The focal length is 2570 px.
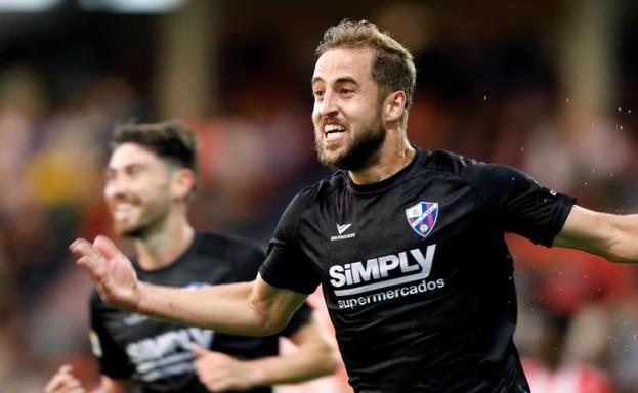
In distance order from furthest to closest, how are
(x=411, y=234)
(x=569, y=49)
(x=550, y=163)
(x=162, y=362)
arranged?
(x=569, y=49), (x=550, y=163), (x=162, y=362), (x=411, y=234)

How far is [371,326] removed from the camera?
9305mm

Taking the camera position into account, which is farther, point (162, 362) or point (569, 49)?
point (569, 49)

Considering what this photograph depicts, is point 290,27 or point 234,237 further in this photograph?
point 290,27

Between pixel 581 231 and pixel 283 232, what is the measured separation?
132 centimetres

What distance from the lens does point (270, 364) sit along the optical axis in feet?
39.8

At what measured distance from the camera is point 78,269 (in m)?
23.9

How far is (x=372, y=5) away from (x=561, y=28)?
8.76 feet

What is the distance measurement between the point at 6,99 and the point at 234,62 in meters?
2.53

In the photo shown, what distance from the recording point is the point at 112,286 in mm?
9234

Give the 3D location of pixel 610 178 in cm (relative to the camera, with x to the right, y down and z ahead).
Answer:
(234, -14, 2061)

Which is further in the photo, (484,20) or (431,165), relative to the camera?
(484,20)

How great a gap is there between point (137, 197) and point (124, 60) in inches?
611

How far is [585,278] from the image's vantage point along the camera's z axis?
1792 centimetres

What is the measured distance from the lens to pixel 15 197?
25750 mm

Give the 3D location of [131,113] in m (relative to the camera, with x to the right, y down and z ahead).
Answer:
(-1.92, -0.85, 26.31)

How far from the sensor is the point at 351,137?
9.41 meters

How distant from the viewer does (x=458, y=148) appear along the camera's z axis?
917 inches

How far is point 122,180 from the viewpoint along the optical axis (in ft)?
45.3

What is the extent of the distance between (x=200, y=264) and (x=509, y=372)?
3993 millimetres

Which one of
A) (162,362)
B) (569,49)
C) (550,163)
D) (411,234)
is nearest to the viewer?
(411,234)

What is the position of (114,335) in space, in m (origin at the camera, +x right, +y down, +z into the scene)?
(-1.06, 0.72, 13.25)

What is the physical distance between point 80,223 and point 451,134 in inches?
144
